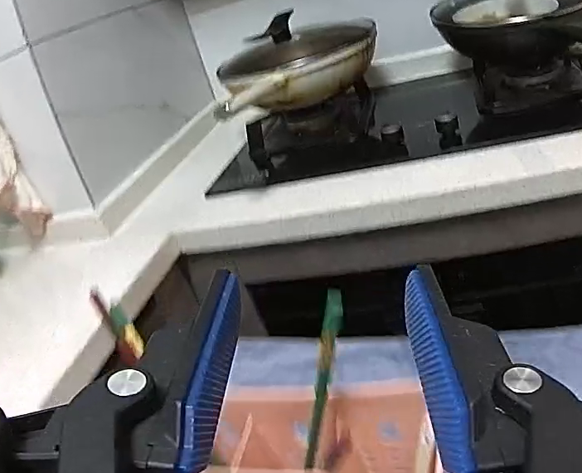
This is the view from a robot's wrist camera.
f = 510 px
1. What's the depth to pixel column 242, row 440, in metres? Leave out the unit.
0.341
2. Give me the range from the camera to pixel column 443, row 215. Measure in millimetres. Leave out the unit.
687
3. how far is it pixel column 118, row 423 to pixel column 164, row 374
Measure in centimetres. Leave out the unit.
1.6
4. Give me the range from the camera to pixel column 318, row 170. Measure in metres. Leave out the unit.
0.839
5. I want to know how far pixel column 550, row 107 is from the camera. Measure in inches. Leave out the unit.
30.0
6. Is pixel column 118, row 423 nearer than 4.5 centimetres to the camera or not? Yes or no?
No.
